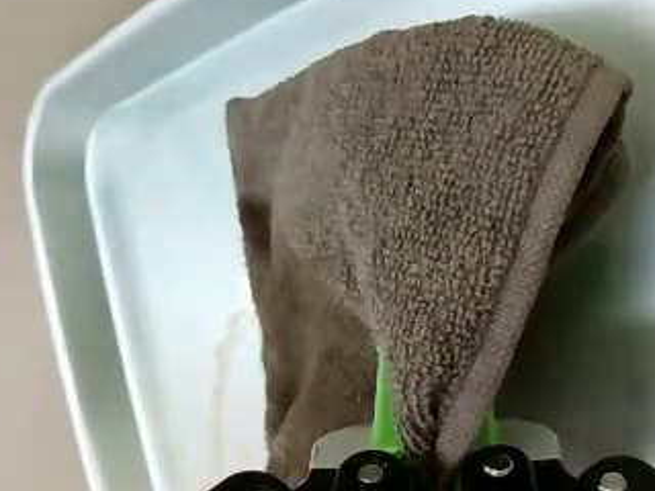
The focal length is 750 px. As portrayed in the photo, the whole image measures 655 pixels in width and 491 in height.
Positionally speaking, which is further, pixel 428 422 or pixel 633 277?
pixel 633 277

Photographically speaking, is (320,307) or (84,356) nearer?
(320,307)

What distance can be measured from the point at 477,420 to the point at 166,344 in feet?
0.719

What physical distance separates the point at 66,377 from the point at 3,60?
18.3cm

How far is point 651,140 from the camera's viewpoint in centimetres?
16.1

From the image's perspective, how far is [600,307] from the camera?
0.178 m

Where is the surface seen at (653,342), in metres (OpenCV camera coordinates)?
(0.079, 0.025, 0.169)

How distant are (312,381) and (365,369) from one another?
16 mm

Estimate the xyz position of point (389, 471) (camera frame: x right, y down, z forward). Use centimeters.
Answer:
(0.9, 3.3, 10.5)

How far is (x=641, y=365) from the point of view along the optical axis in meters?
0.172

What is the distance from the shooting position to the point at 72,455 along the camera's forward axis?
1.307 feet

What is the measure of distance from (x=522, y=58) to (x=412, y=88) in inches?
0.80

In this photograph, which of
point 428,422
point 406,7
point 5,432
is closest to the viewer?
point 428,422

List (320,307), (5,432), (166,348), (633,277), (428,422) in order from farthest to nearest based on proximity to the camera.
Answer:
(5,432) → (166,348) → (633,277) → (320,307) → (428,422)

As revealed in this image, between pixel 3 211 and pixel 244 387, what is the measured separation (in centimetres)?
21.7

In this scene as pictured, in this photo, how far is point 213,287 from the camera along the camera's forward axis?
0.919 feet

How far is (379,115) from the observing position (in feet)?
0.432

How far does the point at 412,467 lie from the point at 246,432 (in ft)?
0.588

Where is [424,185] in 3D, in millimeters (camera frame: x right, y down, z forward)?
(16, -10, 123)

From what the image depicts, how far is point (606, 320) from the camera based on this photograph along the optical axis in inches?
6.96

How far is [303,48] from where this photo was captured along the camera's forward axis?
0.229 meters

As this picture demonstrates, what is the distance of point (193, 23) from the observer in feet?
0.796

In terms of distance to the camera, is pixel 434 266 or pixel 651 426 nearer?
pixel 434 266
